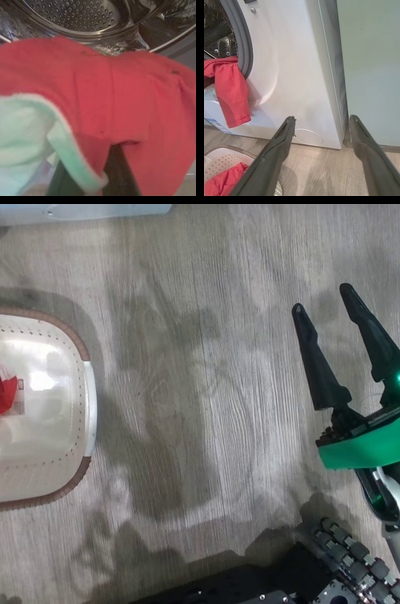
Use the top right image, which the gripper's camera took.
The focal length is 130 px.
The red clothes at column 231, row 92 vs point column 321, row 45, which is nearer the lens?
A: point column 321, row 45 B: the red clothes at column 231, row 92
Answer: A
Point column 262, row 17 or point column 386, row 46, farther from camera?
A: point column 386, row 46 B: point column 262, row 17
Answer: B
Which is further off, the washing machine at column 288, row 68 or point column 271, row 29?
A: point column 271, row 29 B: the washing machine at column 288, row 68
Answer: B
